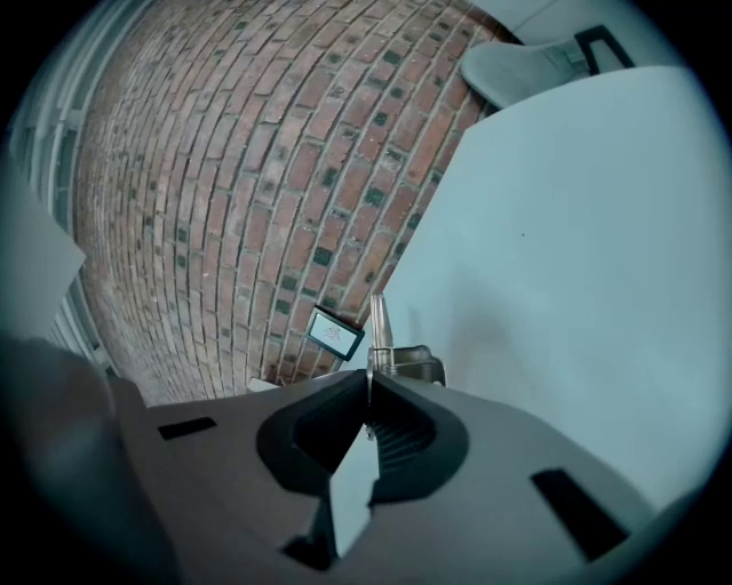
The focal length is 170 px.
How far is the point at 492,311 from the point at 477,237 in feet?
0.327

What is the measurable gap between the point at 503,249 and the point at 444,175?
26.6 cm

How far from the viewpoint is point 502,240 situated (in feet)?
0.495

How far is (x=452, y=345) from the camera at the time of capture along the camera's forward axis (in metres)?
0.173

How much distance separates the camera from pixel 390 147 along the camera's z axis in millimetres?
307

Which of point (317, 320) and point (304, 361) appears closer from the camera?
point (317, 320)

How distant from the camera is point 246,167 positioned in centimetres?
28.9

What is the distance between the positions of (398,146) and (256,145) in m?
0.312

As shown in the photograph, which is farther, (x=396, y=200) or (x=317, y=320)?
(x=317, y=320)

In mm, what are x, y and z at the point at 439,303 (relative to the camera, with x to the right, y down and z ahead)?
(96, 17, 218)

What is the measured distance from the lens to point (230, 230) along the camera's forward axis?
34.3 centimetres

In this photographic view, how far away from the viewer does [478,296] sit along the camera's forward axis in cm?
16.3

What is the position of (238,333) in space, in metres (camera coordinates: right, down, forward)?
(-0.409, 0.136, 0.467)

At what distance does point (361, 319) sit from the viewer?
477 mm

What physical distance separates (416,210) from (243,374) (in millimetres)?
805

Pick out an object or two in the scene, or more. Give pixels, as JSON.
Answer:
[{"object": "bar", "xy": [379, 326]}]

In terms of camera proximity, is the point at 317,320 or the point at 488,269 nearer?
the point at 488,269

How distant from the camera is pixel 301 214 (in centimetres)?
35.1
